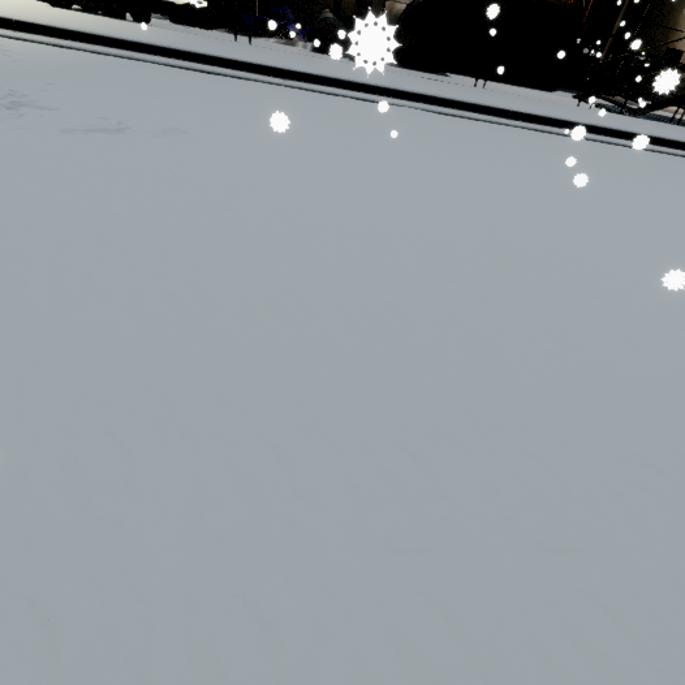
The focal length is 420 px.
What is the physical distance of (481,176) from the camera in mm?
5686

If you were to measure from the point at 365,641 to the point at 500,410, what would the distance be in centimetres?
133

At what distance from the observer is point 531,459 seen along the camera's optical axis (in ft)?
6.66

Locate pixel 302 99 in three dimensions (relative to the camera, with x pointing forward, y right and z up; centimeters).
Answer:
(781, -72, 454)

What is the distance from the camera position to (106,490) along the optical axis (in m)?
1.66

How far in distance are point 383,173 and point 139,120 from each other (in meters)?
3.10

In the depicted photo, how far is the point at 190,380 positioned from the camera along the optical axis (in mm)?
2143

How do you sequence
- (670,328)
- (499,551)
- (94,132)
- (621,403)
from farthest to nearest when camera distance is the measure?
1. (94,132)
2. (670,328)
3. (621,403)
4. (499,551)

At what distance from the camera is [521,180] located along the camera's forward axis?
583 centimetres

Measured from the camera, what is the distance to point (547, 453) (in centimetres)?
207

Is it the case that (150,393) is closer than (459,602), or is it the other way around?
(459,602)

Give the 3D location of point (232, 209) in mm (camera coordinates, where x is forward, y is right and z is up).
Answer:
(3769, -969, 1192)

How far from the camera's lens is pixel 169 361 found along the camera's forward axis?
224cm

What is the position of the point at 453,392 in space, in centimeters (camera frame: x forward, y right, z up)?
(232, 63, -28)

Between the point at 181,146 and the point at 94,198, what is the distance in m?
1.66

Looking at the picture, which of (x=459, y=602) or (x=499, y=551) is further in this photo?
(x=499, y=551)

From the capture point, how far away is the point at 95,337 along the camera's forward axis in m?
2.30

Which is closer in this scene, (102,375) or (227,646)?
(227,646)

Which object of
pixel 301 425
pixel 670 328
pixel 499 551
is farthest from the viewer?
pixel 670 328

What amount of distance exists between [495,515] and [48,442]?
1.91 metres

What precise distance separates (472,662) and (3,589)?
1524 millimetres

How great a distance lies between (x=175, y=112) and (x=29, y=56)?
11.3 ft

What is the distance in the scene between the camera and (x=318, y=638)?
4.50ft
